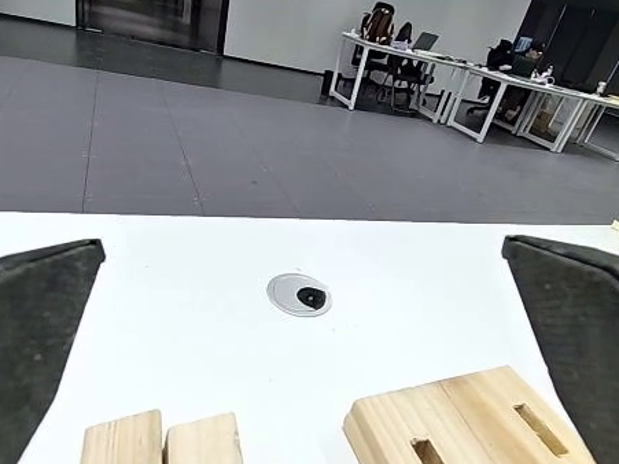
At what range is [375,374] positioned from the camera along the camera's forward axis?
0.312m

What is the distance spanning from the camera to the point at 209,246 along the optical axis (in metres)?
0.421

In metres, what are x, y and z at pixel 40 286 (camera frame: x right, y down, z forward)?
(-0.048, 0.010, 0.077)

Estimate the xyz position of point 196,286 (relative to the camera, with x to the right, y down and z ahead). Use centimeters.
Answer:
(-9.7, 4.7, 36.2)

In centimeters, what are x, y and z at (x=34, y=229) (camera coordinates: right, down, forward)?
(-24.2, -0.1, 38.1)

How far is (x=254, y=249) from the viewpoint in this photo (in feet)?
1.435

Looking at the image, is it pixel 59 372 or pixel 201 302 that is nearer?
pixel 59 372

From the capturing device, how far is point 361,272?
0.438m

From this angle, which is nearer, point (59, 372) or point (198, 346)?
point (59, 372)

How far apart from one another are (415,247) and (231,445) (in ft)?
1.191

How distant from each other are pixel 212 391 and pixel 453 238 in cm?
42.7

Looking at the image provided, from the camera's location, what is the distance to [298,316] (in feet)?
1.158

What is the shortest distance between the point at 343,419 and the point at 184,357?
0.380 ft

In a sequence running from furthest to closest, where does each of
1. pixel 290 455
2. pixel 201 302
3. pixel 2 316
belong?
pixel 201 302
pixel 290 455
pixel 2 316

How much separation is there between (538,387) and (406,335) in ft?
0.378

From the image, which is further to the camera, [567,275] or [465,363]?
[465,363]

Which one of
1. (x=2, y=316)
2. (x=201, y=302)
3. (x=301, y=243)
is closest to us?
(x=2, y=316)

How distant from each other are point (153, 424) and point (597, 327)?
225mm

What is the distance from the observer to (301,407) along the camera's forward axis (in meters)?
0.271

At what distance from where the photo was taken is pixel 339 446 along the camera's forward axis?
249mm

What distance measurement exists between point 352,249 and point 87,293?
403 mm

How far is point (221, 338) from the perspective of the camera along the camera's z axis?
0.312 meters

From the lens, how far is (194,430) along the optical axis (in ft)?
0.748
